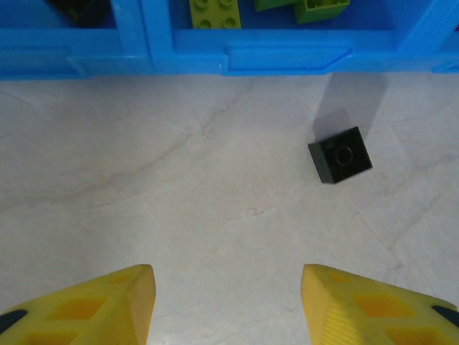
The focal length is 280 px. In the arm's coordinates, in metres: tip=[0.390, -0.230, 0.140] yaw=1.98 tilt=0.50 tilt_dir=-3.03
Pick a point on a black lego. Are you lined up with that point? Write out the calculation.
Black lego: at (340, 154)
Spot straight below the gripper: (202, 226)
Error right in the image: about 0.094 m
Error up in the image: about 0.049 m
Image right, in the arm's axes = (cos(yaw), sin(yaw)) = (cos(1.98), sin(1.98)) = (-0.398, 0.917)
Image up, in the arm's axes = (-sin(yaw), cos(yaw)) = (-0.917, -0.398)
Move = error right * image right + error up * image up = 0.094 * (-0.398, 0.917) + 0.049 * (-0.917, -0.398) = (-0.082, 0.067) m
Target = tip + move = (0.390, -0.230) + (-0.082, 0.067) = (0.308, -0.163) m
Distance to move = sqrt((-0.082)^2 + 0.067^2) = 0.106 m
Lined up (within 0.02 m)? 0.106 >= 0.02, so no
